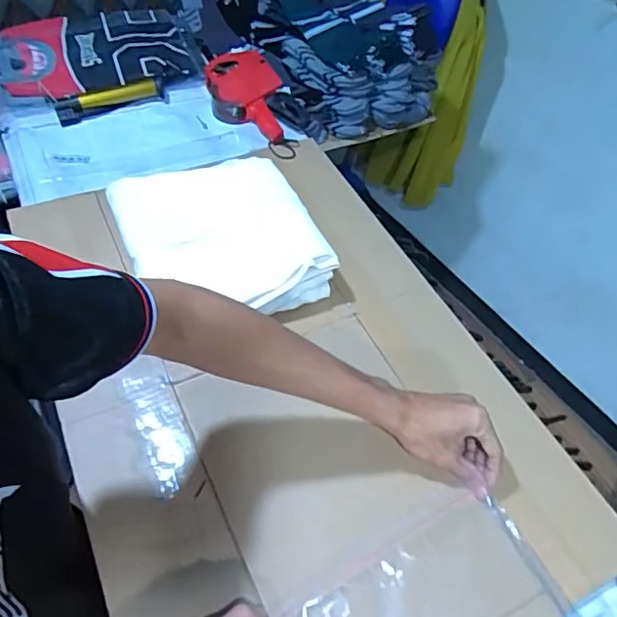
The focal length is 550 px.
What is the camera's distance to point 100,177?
0.834 metres

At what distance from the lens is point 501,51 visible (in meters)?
1.695

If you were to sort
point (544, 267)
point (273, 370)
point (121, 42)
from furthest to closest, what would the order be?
point (544, 267) > point (121, 42) > point (273, 370)

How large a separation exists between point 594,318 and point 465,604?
149.7cm

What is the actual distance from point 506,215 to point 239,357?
164.5 centimetres

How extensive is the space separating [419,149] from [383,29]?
688 millimetres

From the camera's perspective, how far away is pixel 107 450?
0.599 m

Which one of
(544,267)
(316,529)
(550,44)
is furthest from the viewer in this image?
(544,267)

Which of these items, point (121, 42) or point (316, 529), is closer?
point (316, 529)

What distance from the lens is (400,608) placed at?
0.530 meters

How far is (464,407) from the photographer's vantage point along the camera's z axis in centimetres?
58.3

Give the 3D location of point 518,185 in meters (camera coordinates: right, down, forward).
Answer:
(0.700, -0.414, 1.852)

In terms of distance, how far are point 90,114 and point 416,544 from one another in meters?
0.823

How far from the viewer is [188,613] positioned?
51.9 cm

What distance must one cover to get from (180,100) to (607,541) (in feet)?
2.999

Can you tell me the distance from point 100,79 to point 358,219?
0.595 meters

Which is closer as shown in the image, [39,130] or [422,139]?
[39,130]

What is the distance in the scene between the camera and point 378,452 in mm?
624

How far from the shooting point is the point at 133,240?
28.48 inches

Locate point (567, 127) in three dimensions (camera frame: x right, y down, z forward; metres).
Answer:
(0.795, -0.557, 1.701)

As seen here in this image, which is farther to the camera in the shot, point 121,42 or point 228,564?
point 121,42

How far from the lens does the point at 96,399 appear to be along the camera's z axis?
2.079ft

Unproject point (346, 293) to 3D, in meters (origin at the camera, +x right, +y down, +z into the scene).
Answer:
(0.051, -0.021, 0.763)
